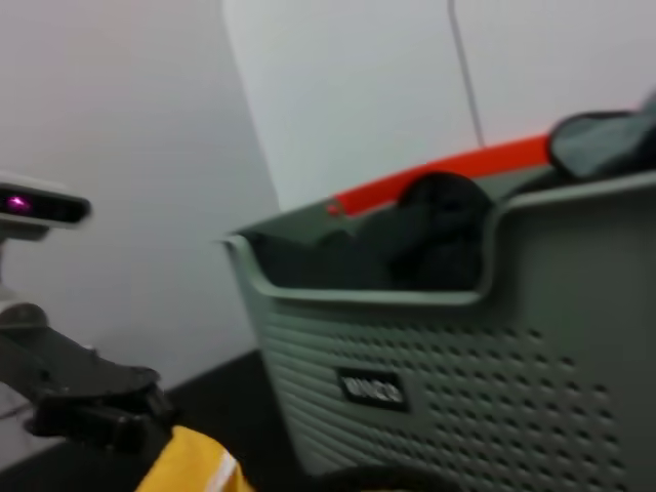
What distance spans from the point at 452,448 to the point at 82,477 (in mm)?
423

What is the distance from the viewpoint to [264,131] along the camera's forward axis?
81.9cm

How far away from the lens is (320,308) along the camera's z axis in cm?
33.5

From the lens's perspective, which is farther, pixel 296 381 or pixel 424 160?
pixel 424 160

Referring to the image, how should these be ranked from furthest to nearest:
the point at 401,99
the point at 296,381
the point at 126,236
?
the point at 126,236
the point at 401,99
the point at 296,381

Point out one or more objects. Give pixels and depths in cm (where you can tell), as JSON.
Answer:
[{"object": "orange-red strip", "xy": [457, 164], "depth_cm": 55.5}, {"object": "towel", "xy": [196, 464]}]

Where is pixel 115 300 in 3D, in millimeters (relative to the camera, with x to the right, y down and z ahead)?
(-251, 61, 715)

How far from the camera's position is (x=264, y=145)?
83.2 cm

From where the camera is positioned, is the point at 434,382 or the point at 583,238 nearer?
the point at 583,238

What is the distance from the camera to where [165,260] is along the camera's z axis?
0.751m

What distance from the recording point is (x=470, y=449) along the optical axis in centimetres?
27.6

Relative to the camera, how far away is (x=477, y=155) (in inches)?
21.42

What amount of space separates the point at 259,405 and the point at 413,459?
0.347 m

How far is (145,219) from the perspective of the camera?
74.1 centimetres

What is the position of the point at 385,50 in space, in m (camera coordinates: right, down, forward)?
(0.050, -0.194, 0.612)

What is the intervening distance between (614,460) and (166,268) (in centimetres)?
60.9

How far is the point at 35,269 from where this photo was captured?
67.2 cm

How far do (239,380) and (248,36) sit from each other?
1.392 ft
